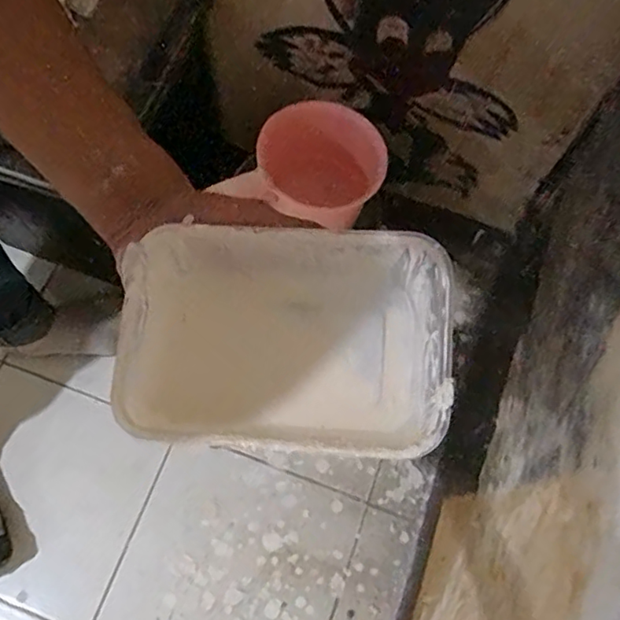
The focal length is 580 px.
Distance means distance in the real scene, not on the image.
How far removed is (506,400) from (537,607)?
0.253 meters

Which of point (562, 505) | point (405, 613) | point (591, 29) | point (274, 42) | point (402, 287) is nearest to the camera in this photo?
point (402, 287)

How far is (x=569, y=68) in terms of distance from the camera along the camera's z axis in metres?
0.611

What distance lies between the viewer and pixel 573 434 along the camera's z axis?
0.433 m

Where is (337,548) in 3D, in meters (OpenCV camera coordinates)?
(0.037, 0.334, 0.790)

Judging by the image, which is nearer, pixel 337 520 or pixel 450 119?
pixel 450 119

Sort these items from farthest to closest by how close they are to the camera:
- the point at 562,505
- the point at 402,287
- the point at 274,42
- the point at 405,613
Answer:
the point at 405,613, the point at 274,42, the point at 562,505, the point at 402,287

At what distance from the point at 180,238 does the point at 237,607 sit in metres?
0.621

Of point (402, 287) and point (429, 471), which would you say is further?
point (429, 471)

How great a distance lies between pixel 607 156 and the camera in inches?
25.49

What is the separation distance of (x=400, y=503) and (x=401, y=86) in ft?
1.806

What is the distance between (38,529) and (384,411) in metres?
0.664

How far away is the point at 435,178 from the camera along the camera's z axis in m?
0.820

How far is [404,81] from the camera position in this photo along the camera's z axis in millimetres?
694

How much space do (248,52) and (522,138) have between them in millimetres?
342

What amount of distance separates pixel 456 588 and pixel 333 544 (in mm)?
256

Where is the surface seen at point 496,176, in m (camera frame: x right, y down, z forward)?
(0.244, -0.172, 0.779)

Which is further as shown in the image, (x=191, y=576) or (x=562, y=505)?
(x=191, y=576)

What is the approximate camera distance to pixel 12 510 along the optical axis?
30.77 inches

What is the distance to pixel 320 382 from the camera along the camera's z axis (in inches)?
13.53

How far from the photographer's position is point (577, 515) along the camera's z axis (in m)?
0.384

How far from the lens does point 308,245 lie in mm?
319

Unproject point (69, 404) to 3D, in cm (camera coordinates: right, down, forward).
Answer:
(-36.5, 14.6, 85.6)
